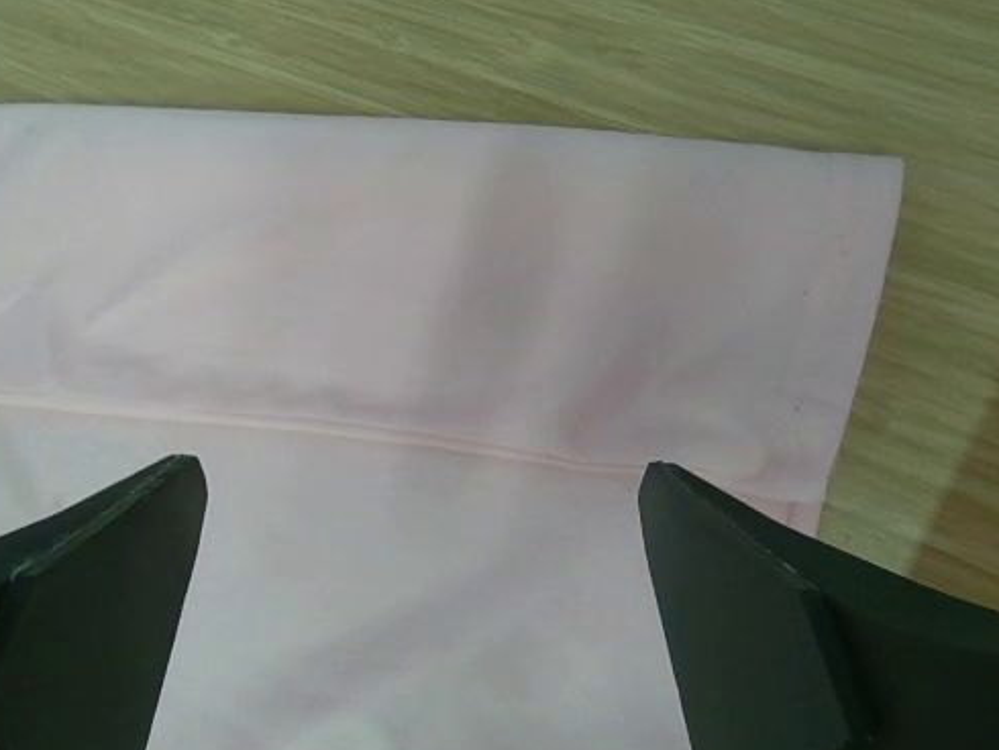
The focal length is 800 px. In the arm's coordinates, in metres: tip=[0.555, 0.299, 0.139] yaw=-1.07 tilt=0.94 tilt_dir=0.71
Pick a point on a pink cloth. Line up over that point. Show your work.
Pink cloth: at (425, 341)
Spot straight below the gripper: (519, 449)
Gap right in the picture ≈ -0.032 m
Gap up in the picture ≈ 0.036 m
Picture right, in the arm's axes = (cos(yaw), sin(yaw)) = (cos(-1.07), sin(-1.07)) = (0.480, -0.877)
Picture up, in the arm's axes = (-sin(yaw), cos(yaw)) = (0.877, 0.480)
Move = gap right × picture right + gap up × picture up = -0.032 × (0.480, -0.877) + 0.036 × (0.877, 0.480) = (0.016, 0.045) m
Target = tip + move = (0.555, 0.299) + (0.016, 0.045) = (0.571, 0.344) m
Length of the move = √(0.016² + 0.045²) = 0.048 m
Lined up before moving (within 0.02 m)? 0.048 ≥ 0.02, so no
